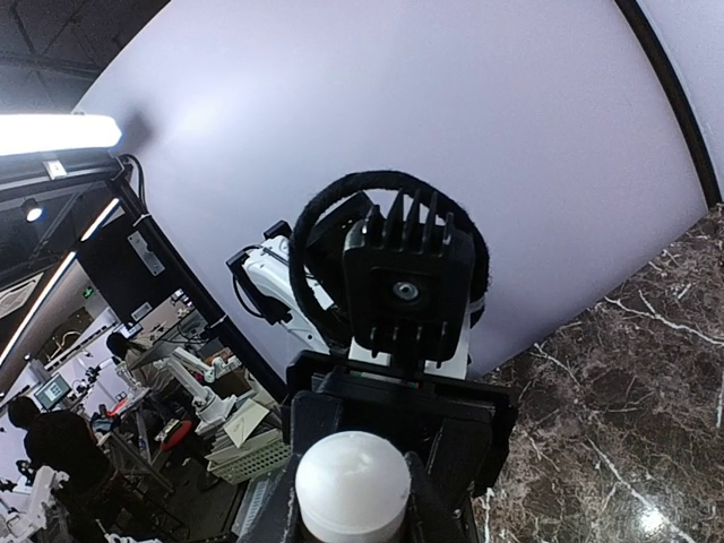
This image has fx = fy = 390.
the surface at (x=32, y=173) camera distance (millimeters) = 417
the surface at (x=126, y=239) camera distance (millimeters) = 775
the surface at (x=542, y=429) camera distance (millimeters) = 480
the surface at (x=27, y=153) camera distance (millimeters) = 394
